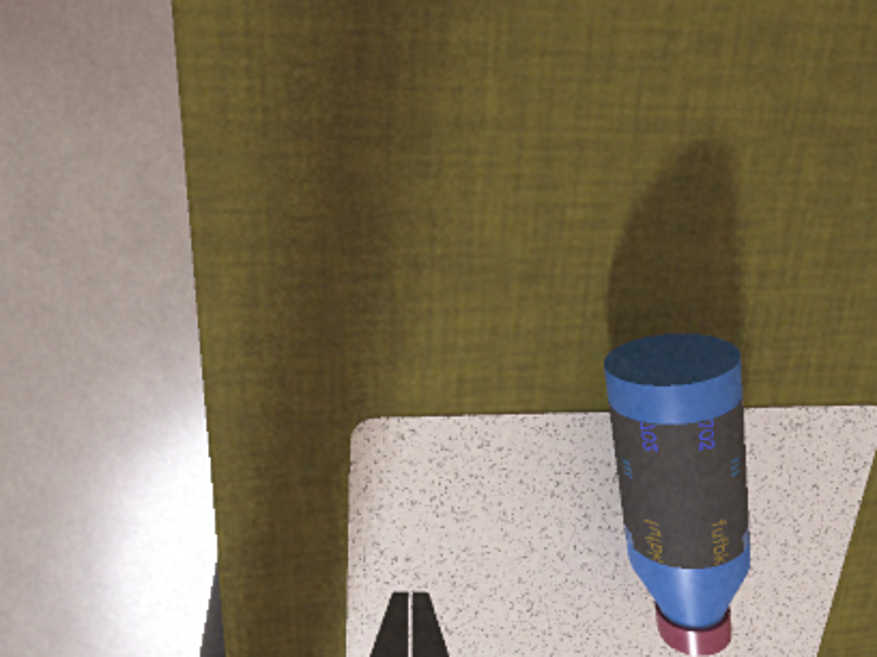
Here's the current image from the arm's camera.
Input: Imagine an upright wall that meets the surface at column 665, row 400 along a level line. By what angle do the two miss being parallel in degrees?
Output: ~55°
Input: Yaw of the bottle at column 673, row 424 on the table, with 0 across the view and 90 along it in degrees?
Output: ~78°
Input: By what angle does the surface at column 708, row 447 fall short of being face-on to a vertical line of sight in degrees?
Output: ~3°
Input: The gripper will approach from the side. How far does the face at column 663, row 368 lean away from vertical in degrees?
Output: ~0°
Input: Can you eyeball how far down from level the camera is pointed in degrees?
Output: ~69°
